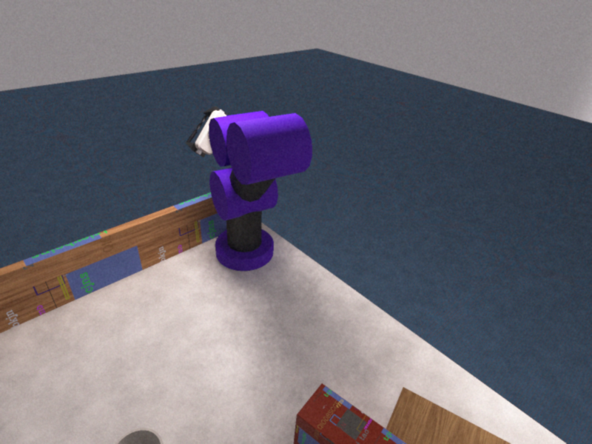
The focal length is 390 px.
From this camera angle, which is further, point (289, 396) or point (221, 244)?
point (221, 244)

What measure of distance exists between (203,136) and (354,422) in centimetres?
70.1

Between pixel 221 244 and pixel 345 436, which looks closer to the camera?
pixel 345 436

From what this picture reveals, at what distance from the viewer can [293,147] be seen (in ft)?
2.091

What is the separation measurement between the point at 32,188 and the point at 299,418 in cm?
236.4

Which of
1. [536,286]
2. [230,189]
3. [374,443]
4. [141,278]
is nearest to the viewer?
[374,443]

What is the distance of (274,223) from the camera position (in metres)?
2.107

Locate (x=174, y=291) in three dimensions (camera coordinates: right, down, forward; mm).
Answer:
(-258, 148, 818)

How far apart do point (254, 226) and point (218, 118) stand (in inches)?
9.53

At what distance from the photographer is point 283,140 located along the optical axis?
628 mm

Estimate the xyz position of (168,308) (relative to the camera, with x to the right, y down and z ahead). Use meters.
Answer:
(-0.258, 0.174, 0.781)

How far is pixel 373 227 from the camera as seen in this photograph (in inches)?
83.70

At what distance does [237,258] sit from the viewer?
864 mm

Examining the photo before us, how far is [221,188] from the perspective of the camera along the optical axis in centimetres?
77.6

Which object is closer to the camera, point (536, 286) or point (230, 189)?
point (230, 189)

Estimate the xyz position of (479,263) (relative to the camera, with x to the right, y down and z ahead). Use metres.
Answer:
(0.914, 0.205, 1.926)

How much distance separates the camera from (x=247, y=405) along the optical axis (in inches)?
24.56

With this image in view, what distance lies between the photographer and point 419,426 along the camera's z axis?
61.1 cm

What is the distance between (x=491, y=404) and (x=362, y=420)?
0.898 feet

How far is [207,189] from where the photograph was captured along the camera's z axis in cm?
236.0

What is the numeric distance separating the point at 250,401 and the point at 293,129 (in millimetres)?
451

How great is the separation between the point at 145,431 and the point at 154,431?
0.013 m

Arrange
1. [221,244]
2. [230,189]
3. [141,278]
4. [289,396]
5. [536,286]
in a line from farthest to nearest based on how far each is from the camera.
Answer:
[536,286] > [221,244] > [141,278] > [230,189] > [289,396]
